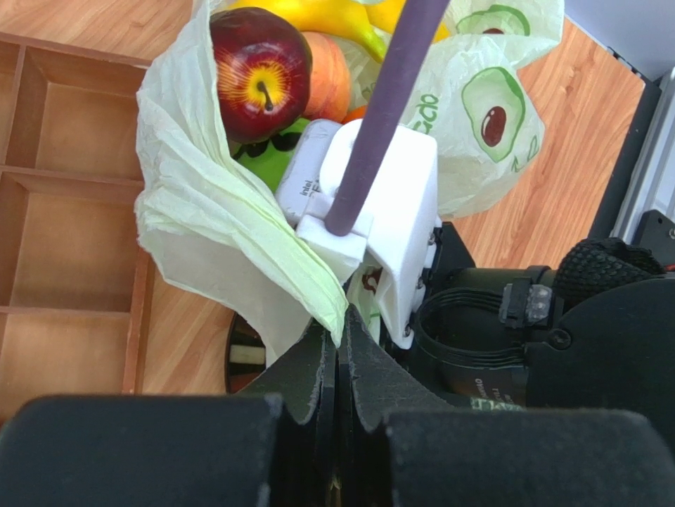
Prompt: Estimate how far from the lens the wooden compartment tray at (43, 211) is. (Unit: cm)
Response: 31.6 centimetres

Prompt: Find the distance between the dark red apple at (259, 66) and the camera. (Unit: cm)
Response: 22.4 centimetres

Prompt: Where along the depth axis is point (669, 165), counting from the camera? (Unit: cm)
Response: 50.4 centimetres

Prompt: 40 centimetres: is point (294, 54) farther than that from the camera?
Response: no

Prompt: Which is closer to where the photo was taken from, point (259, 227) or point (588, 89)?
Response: point (259, 227)

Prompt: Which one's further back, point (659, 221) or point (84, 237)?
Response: point (659, 221)

